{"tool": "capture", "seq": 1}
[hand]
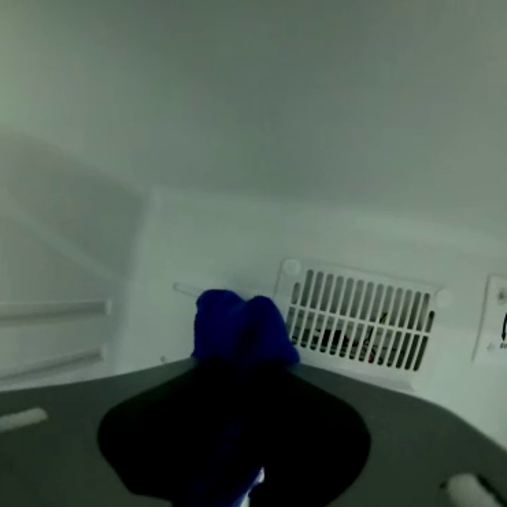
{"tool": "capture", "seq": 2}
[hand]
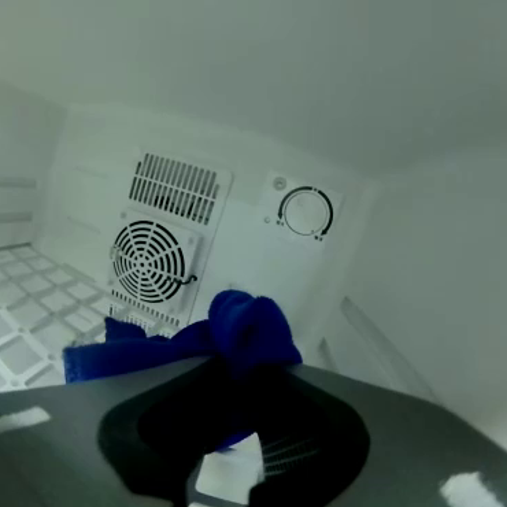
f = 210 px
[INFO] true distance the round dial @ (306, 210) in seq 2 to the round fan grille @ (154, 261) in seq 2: 0.142 meters.
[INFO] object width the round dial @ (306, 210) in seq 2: 0.041 meters.
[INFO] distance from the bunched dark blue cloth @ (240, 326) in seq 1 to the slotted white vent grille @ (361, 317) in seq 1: 0.069 meters.
